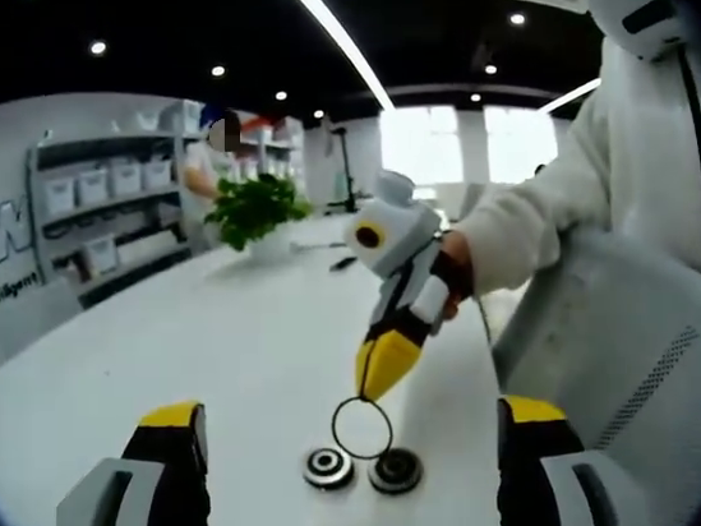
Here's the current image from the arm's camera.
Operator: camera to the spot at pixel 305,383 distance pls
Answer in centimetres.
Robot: Close to 30.6 centimetres.
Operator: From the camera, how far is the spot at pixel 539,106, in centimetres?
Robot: It's about 380.0 centimetres away.
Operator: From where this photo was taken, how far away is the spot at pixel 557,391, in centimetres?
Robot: About 19.4 centimetres.
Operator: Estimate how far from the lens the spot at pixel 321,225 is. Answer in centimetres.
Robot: It's roughly 156.0 centimetres from the lens.
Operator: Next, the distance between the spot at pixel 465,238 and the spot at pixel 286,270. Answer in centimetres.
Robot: About 62.2 centimetres, straight-line.
